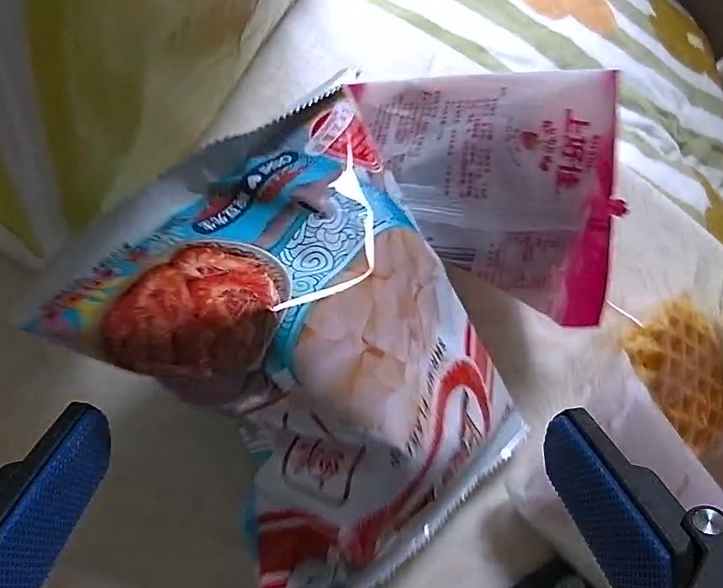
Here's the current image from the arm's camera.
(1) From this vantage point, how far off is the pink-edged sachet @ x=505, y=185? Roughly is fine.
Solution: 18 centimeters
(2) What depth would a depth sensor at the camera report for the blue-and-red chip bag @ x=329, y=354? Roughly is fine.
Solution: 11 centimeters
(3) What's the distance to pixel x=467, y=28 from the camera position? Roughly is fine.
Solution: 60 centimeters
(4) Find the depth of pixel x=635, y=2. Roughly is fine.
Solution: 82 centimeters
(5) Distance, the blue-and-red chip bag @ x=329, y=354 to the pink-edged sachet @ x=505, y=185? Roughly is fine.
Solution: 11 centimeters
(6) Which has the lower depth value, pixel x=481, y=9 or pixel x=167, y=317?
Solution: pixel x=167, y=317
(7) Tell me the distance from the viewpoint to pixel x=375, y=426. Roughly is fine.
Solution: 11 centimeters
